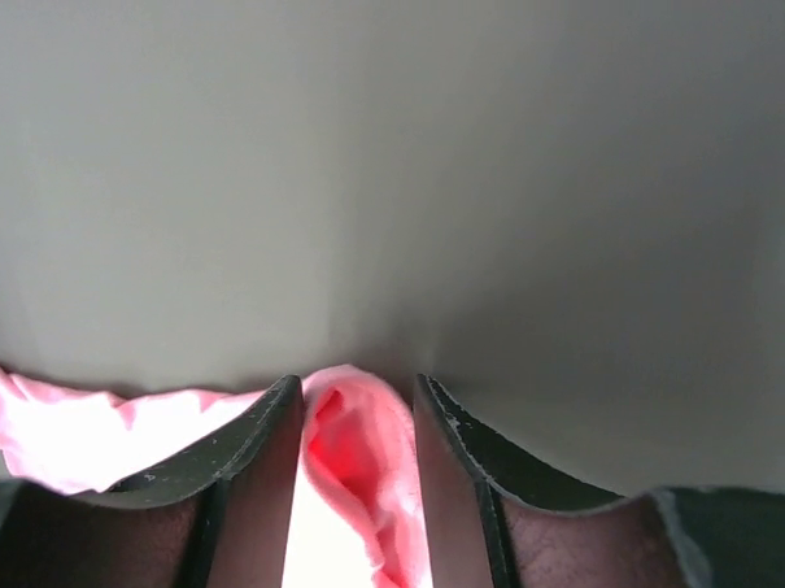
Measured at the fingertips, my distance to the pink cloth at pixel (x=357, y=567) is 6.3 cm.
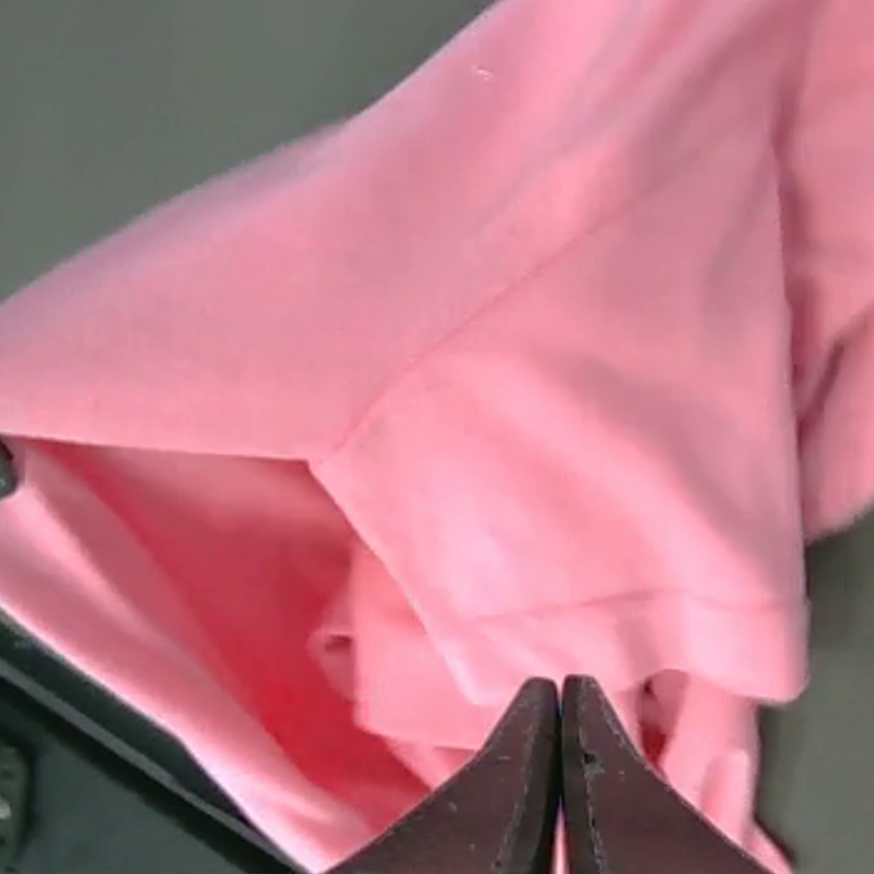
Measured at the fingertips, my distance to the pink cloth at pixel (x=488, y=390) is 10.5 cm.
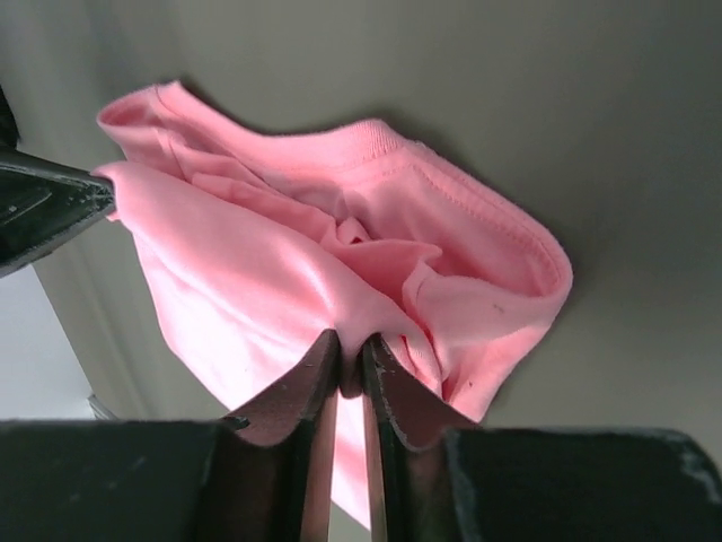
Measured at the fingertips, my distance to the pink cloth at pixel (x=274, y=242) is 4.5 cm.
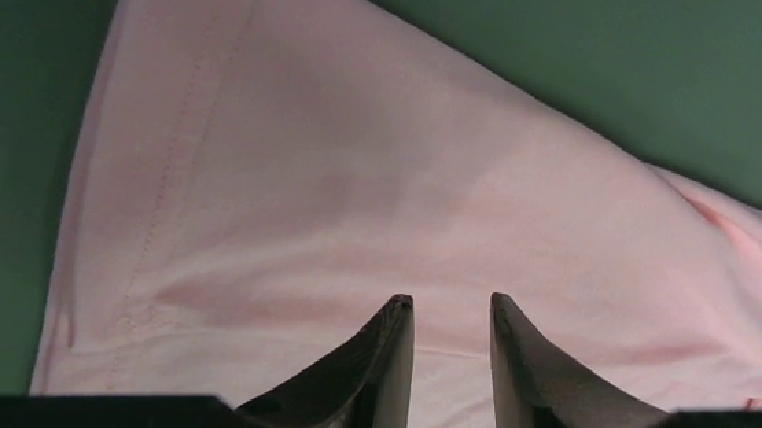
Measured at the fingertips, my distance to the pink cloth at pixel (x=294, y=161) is 5.9 cm.
